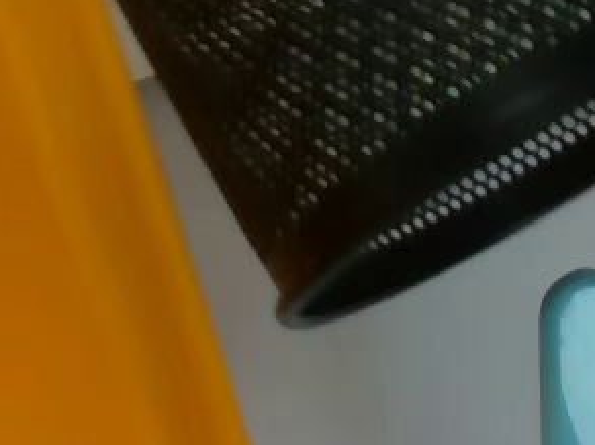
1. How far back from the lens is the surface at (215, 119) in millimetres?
163 mm
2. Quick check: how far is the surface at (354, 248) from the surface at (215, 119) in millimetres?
31 mm
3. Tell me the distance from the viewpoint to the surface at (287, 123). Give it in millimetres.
152 mm
